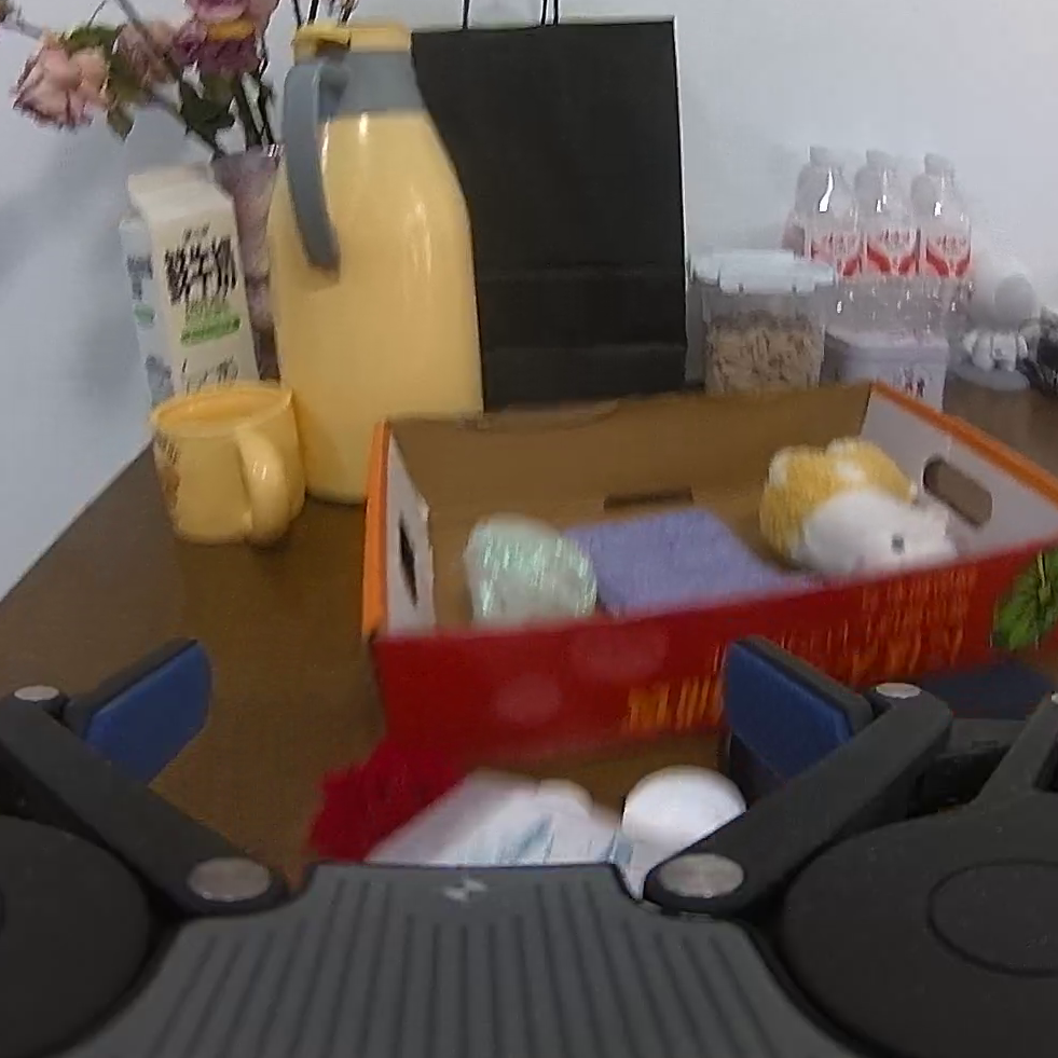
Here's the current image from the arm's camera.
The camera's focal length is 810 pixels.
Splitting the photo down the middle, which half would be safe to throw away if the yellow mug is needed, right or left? right
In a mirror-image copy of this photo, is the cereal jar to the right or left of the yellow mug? left
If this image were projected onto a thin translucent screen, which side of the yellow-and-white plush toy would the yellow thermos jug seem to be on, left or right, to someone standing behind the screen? right
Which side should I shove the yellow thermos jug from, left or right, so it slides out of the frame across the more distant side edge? left
